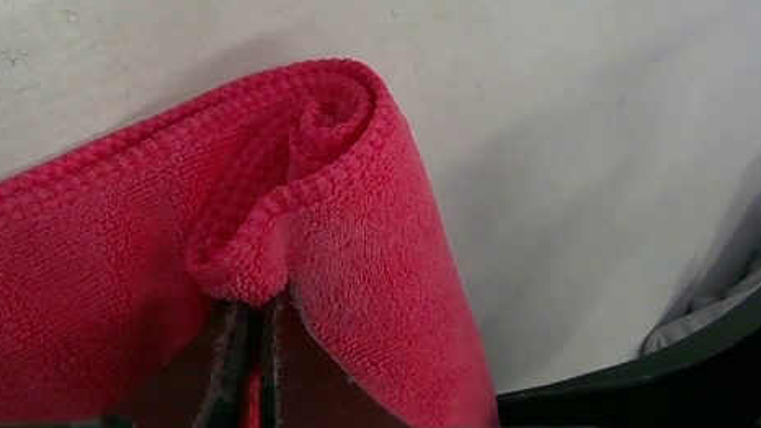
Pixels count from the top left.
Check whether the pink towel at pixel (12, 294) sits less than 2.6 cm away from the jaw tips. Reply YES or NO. NO
